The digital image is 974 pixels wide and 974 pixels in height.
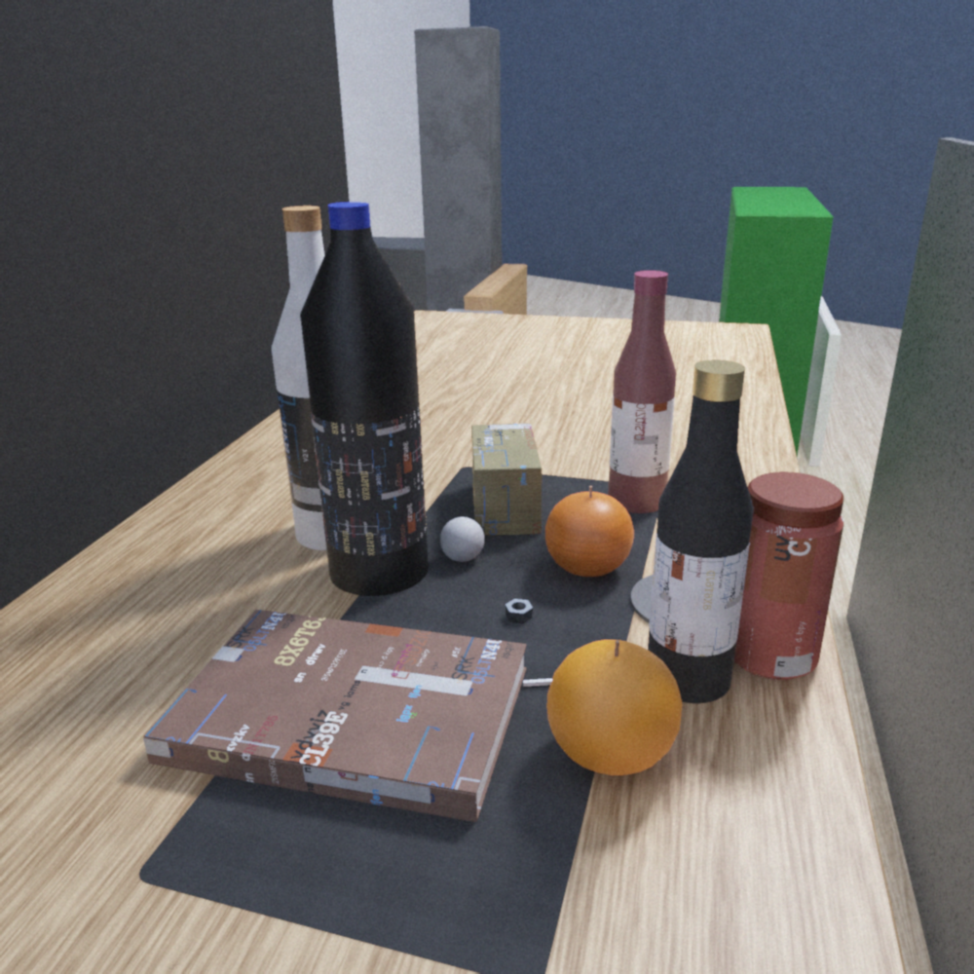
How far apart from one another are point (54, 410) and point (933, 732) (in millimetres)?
1152

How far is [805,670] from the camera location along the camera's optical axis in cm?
59.2

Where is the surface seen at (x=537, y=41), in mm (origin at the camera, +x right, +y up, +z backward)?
(270, 2401, -4512)

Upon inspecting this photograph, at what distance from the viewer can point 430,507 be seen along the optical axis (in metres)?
0.859

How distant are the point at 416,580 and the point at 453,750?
0.232 m

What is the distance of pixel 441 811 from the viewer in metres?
0.489

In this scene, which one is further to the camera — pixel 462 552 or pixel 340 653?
pixel 462 552

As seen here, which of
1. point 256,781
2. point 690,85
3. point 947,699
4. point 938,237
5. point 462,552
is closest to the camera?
point 256,781

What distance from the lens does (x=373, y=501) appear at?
2.202 ft

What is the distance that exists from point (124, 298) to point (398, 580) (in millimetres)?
560

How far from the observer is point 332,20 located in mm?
1479

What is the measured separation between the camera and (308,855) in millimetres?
466

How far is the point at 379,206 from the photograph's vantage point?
462.6 cm

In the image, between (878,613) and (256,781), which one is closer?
(256,781)

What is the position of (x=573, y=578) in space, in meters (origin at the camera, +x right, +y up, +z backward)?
(0.075, -0.079, -0.729)

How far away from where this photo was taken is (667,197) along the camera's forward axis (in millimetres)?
4307

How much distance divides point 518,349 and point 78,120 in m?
0.714
